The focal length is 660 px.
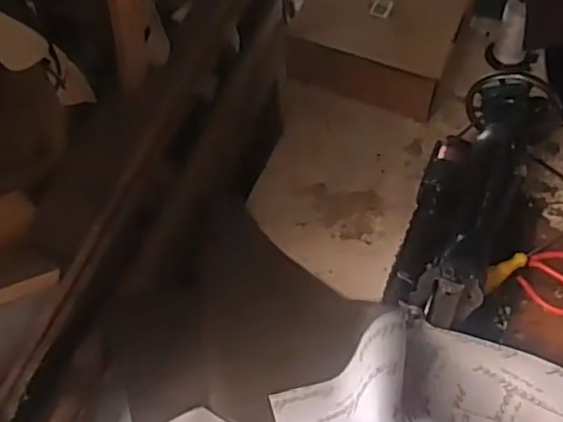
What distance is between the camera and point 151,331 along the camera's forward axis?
0.880 meters

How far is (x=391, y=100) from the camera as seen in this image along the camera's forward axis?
3.537 feet

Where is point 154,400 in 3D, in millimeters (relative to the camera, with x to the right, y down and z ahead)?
(-157, 237, 837)

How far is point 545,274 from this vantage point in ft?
3.015

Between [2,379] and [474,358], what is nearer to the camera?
[2,379]

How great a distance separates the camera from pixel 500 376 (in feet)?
2.750

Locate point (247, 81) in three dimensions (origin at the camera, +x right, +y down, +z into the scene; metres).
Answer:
(-0.061, -0.241, 1.273)

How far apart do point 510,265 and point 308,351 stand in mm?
319

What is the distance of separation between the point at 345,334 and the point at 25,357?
0.375 metres

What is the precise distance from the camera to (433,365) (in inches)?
33.47

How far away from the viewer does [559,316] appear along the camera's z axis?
88.9 centimetres

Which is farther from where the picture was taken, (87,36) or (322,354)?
(87,36)

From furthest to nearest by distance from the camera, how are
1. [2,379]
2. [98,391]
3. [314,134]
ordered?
[314,134], [98,391], [2,379]

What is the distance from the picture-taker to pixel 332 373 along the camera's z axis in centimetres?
79.5

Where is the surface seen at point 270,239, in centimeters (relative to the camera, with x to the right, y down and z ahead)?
(-1.5, 4.3, 98.1)

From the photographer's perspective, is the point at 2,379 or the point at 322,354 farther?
the point at 322,354

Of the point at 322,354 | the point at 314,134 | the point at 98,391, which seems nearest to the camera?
the point at 322,354

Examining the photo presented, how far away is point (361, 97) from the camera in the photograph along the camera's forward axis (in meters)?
1.085

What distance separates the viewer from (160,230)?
0.996 metres

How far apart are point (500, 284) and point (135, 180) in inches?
20.70

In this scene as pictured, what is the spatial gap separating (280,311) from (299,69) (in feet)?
1.321

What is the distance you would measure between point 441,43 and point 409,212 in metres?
0.286

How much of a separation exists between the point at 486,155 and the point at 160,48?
467 millimetres
